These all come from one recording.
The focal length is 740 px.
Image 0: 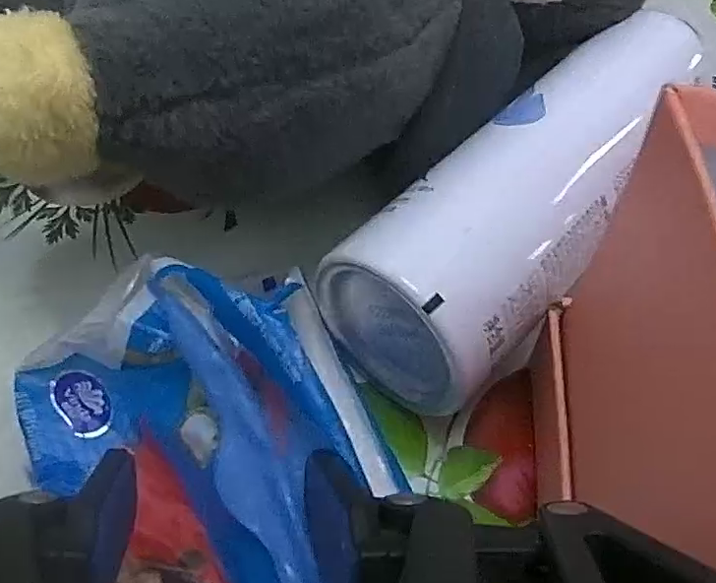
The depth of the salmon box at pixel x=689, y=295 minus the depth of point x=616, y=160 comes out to -3.8 inches.
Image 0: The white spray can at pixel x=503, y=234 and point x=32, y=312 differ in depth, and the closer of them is the white spray can at pixel x=503, y=234.
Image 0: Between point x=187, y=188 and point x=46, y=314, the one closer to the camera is point x=187, y=188.
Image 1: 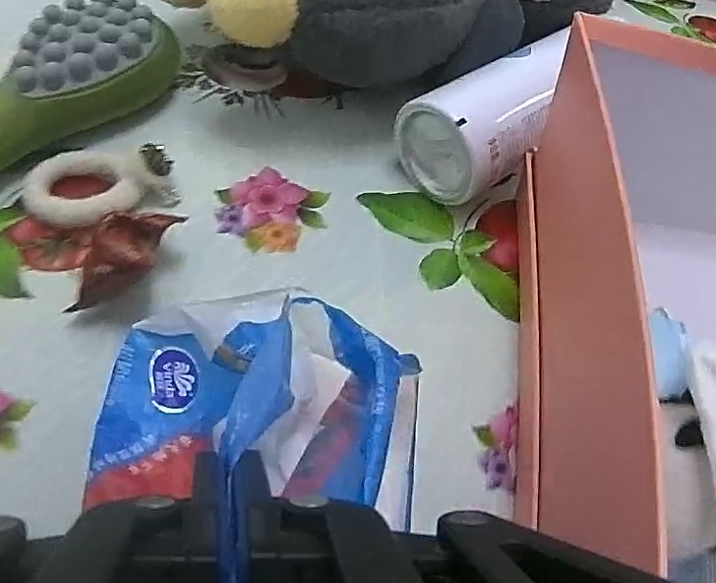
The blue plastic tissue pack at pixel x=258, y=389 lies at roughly 6.4 inches from the camera.
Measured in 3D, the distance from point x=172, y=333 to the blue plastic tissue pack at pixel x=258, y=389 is 2.9 inches.
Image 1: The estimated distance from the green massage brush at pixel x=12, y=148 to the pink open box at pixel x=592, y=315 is 12.1 inches.
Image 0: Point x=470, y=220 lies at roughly 8.1 inches from the camera.
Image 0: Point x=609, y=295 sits 7.2 inches from the camera.
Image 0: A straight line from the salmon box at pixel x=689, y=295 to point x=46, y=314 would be 8.0 inches long.
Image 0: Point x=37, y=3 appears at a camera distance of 8.8 inches.
